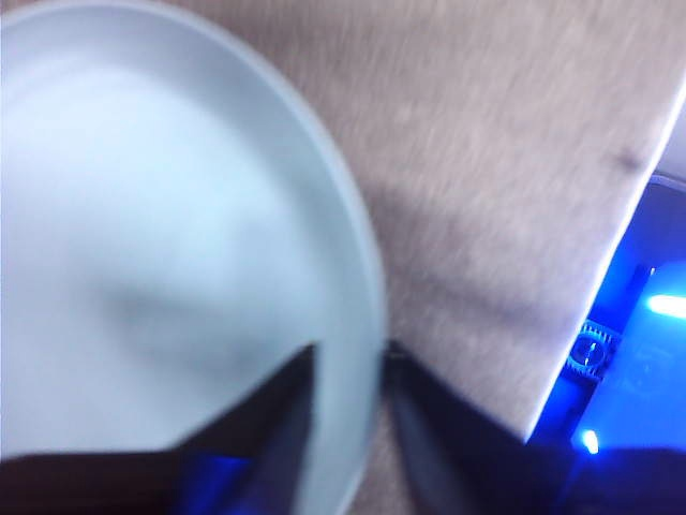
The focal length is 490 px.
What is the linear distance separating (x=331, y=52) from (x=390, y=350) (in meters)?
0.097

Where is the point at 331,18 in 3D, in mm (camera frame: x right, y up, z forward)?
(-6, 77, 158)

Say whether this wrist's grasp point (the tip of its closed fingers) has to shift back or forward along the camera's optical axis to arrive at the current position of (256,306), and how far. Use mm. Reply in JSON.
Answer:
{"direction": "forward", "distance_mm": 30}

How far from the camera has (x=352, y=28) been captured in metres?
0.157

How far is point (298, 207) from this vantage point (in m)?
0.158

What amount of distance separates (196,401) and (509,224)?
120 mm

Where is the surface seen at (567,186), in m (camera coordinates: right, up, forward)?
(0.063, 0.021, 0.143)

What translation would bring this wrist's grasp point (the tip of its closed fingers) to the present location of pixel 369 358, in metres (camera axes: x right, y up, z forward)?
(0.006, -0.004, 0.015)

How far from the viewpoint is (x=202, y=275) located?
0.560 ft

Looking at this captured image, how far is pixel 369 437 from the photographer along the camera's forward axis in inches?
5.57

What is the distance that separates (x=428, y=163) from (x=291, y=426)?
3.58 inches

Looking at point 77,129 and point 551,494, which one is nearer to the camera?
point 551,494

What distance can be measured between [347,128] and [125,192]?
0.274 feet

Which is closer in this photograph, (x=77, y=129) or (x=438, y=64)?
(x=438, y=64)

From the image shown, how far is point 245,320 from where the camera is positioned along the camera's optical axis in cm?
16.4

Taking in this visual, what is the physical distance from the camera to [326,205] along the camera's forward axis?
154 millimetres

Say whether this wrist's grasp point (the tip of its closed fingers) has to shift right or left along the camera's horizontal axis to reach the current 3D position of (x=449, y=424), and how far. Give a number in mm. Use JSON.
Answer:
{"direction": "right", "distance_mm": 20}

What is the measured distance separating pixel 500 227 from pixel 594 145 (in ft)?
0.114

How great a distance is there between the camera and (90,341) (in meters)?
0.184

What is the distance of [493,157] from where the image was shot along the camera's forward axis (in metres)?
0.148

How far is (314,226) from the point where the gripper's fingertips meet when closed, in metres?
0.045

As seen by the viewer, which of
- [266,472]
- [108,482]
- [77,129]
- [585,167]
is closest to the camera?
[108,482]

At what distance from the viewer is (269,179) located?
0.525 feet

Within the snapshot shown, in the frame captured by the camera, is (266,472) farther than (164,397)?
No

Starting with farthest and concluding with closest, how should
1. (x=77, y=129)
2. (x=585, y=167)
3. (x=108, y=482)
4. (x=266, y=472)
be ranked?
1. (x=77, y=129)
2. (x=585, y=167)
3. (x=266, y=472)
4. (x=108, y=482)

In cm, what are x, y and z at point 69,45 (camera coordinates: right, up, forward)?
(-9.2, 6.9, 15.9)

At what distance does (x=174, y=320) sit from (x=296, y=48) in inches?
4.02
